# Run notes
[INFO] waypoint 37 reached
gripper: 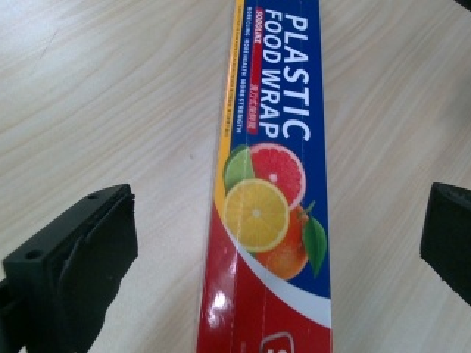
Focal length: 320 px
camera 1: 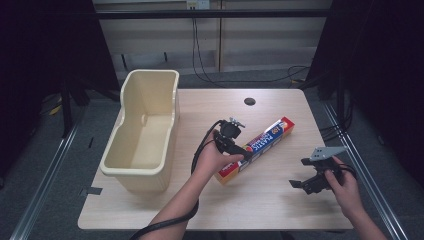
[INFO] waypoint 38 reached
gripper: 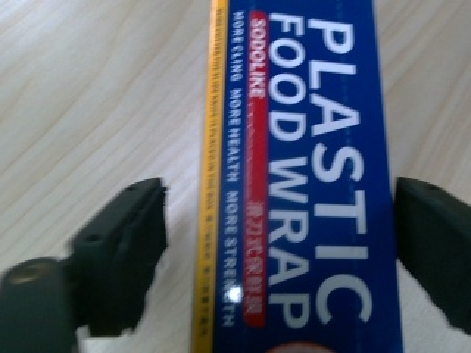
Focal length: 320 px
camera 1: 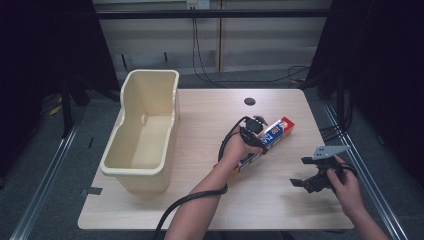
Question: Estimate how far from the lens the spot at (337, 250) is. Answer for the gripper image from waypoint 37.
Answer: Seen from the camera, the spot at (337, 250) lies at a depth of 18.9 centimeters.

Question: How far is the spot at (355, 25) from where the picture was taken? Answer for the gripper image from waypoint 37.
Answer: The z-distance from the camera to the spot at (355, 25) is 26.3 centimeters.

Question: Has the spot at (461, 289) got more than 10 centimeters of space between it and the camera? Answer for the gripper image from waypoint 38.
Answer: no

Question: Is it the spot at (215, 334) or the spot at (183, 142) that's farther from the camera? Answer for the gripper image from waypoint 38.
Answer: Of the spot at (215, 334) and the spot at (183, 142), the one farther from the camera is the spot at (183, 142).

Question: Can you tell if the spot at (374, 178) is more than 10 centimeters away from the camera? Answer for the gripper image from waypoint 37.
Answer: yes

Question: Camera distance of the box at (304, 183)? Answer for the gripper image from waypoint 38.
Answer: The distance from the camera to the box at (304, 183) is 8.0 centimeters.

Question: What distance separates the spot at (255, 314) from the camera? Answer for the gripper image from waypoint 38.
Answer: The distance from the camera to the spot at (255, 314) is 7.2 centimeters.

